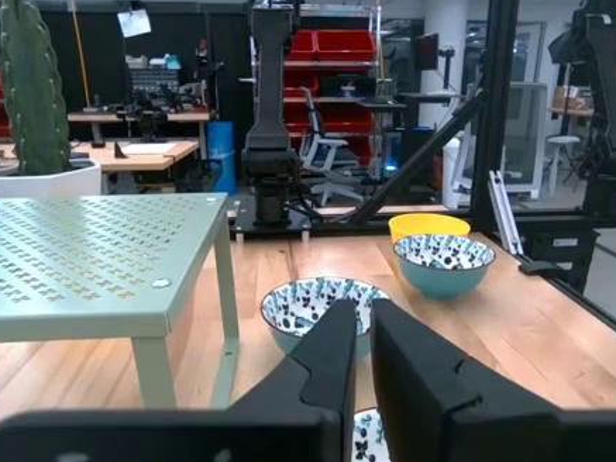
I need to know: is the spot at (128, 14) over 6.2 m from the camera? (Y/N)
N

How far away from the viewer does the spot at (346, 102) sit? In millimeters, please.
3998

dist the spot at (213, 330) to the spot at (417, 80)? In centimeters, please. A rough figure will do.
354

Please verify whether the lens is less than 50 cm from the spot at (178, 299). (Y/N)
Y

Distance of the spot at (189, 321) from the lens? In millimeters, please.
502

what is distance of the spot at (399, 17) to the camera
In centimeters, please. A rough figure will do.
412

